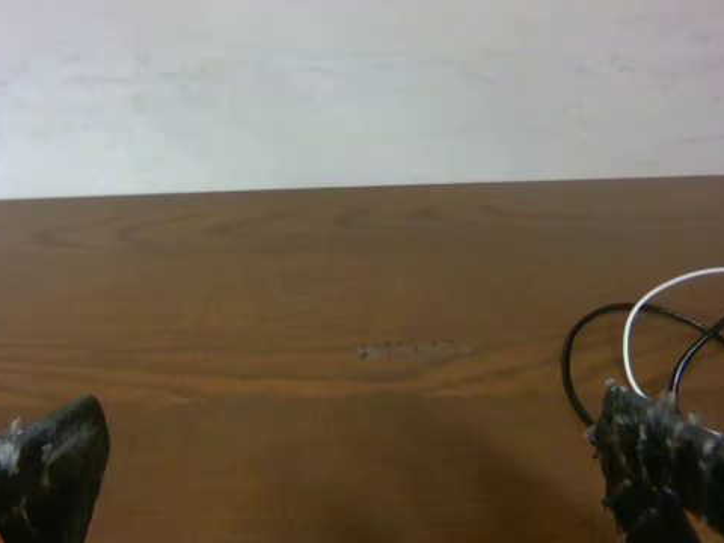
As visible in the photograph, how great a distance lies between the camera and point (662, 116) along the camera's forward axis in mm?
574

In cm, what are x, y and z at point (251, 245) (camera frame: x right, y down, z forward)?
(-11.2, -2.7, 48.9)

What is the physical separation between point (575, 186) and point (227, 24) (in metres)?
0.437

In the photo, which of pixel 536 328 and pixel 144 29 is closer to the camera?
pixel 536 328

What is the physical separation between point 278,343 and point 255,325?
31 millimetres

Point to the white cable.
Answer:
[626,343]

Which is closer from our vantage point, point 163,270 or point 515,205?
point 163,270

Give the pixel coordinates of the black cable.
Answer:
(566, 370)

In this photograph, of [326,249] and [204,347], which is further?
[326,249]

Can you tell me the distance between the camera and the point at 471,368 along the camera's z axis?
0.342 m

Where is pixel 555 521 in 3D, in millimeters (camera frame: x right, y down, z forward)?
(98, 126, 251)

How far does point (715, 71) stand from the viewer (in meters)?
0.549

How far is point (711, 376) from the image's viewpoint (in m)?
0.334

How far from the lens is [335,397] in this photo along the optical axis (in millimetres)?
320

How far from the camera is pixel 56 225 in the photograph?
21.09 inches

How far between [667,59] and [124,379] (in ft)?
2.031

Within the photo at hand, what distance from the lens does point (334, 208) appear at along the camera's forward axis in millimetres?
556

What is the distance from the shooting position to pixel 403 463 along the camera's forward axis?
0.914ft

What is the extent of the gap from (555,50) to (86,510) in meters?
0.586
